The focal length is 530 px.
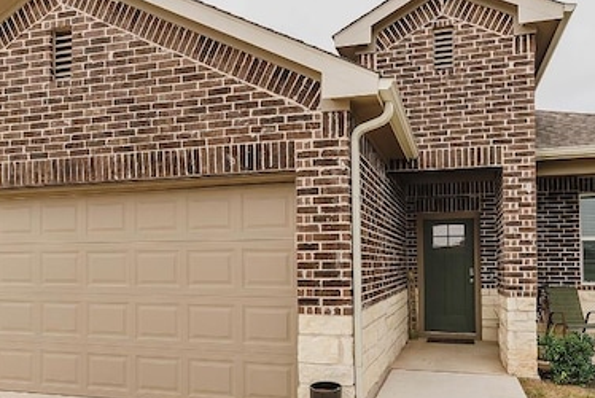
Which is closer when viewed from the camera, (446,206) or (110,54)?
(110,54)

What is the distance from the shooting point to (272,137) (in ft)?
17.3

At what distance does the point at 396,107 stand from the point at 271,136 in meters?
1.27

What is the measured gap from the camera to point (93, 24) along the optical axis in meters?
6.05

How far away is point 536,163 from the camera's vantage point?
7.88 metres

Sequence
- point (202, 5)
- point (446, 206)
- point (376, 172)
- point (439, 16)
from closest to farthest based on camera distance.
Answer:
point (202, 5), point (376, 172), point (439, 16), point (446, 206)

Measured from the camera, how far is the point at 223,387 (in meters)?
5.63

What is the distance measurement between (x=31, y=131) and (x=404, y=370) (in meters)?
5.62

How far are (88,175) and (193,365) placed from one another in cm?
233

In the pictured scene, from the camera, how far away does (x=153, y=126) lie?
5706 millimetres

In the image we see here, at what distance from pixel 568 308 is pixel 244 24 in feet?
23.0

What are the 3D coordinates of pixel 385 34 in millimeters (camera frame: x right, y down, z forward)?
(1373, -2557, 8101)

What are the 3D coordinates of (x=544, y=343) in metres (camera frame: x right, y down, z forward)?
(3.42, 1.98, 7.20)

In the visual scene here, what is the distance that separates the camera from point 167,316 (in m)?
5.86

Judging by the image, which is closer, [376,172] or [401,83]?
[376,172]

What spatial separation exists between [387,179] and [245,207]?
2612 millimetres

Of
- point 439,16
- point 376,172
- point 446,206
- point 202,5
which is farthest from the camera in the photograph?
point 446,206

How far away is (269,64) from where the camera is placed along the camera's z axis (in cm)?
533

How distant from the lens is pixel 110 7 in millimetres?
5981

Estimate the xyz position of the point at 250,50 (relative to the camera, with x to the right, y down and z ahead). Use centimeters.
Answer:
(-47, -151, 539)

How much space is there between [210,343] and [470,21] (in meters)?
5.71

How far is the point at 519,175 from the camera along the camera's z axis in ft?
23.5
